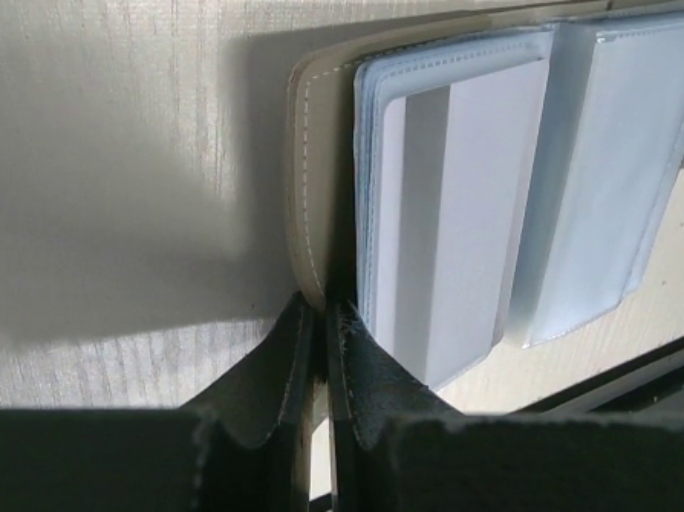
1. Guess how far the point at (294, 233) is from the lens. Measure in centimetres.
12.8 centimetres
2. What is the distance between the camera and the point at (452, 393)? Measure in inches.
8.0 inches
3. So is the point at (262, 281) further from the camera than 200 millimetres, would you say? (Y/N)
N
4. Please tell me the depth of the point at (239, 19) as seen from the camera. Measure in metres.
0.108 metres
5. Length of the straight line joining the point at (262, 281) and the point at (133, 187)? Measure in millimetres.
39 millimetres
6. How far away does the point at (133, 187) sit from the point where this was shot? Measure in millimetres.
113 millimetres
